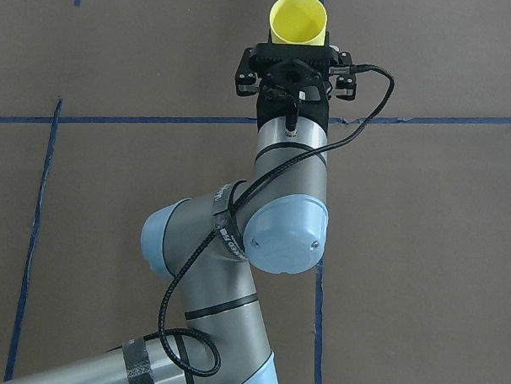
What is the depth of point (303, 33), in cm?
69.3
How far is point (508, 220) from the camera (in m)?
0.847
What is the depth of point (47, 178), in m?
0.858
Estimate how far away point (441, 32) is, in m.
0.958
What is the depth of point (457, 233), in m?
0.835
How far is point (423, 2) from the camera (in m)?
0.977
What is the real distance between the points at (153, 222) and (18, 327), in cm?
33.7
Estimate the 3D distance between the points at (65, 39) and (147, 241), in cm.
51.3
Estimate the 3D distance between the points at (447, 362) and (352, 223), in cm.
22.7
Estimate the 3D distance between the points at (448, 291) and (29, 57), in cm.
73.7
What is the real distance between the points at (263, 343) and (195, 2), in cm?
62.4
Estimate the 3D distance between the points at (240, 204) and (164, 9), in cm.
55.0
